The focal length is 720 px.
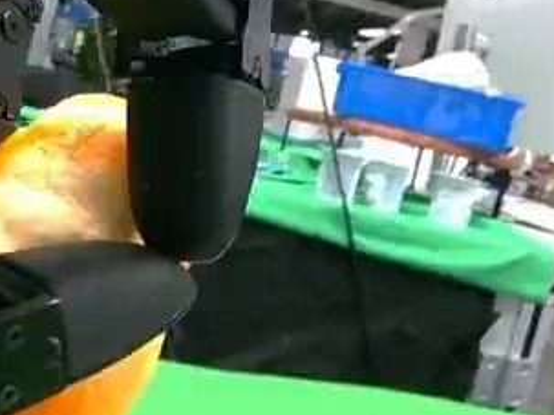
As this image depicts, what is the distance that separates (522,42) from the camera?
133.4 cm

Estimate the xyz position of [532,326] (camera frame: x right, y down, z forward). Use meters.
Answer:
(0.292, 0.136, 0.900)

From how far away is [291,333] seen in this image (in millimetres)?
838

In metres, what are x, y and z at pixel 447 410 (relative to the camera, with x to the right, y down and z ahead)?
(0.117, 0.142, 0.544)

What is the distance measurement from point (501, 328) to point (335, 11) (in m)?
5.12

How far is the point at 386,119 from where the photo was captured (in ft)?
3.13

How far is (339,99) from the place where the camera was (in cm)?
96.8

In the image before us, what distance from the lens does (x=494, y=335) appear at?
0.89 m

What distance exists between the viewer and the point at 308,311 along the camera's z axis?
2.748 feet

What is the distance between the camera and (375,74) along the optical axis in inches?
37.31

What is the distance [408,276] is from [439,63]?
32.3cm

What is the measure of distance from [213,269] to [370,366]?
21.1 cm

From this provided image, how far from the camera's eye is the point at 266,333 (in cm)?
83.3

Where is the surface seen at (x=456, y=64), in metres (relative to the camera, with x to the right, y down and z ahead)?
(0.243, -0.198, 1.018)

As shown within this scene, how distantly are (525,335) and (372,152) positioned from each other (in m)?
0.29

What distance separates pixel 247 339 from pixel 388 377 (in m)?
0.17

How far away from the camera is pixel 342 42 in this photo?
576.7 centimetres
